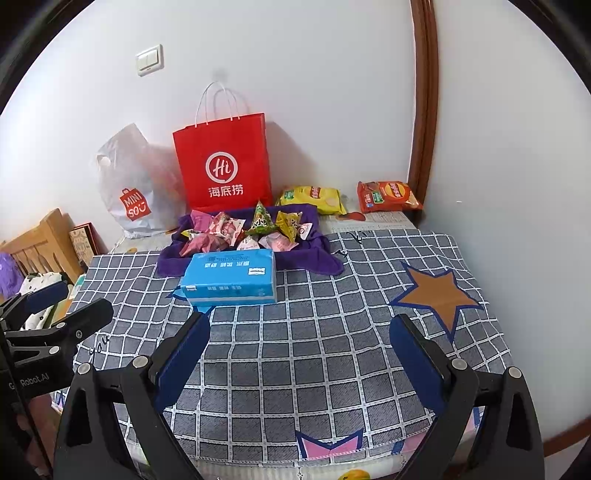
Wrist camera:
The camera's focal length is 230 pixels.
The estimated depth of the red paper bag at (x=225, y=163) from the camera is 515 millimetres.
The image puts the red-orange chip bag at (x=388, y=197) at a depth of 625 millimetres.
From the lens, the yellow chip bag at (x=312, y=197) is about 615 millimetres away.
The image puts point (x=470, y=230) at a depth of 464 millimetres.
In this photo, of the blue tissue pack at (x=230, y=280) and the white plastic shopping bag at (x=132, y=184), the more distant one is the white plastic shopping bag.
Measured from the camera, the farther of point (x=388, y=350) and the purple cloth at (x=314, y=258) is the purple cloth at (x=314, y=258).
